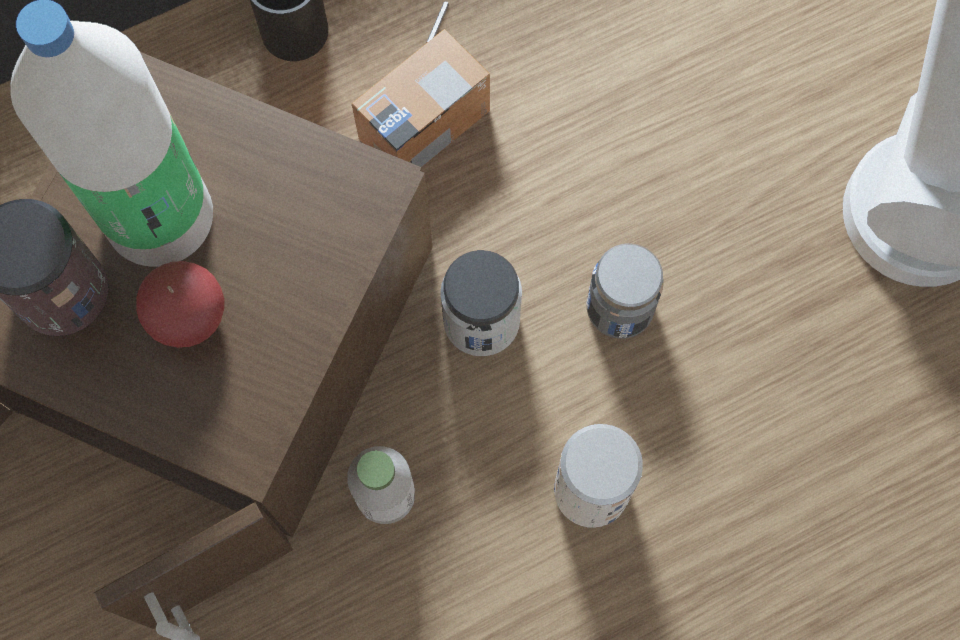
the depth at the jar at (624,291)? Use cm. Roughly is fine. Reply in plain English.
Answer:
I'd say 119 cm.
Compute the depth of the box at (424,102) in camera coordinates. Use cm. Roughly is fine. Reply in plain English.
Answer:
It's roughly 127 cm from the lens.
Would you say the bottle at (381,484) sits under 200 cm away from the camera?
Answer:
yep
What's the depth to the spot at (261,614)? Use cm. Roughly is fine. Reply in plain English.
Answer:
It's 121 cm away.
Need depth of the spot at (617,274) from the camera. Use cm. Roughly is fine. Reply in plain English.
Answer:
Around 120 cm.
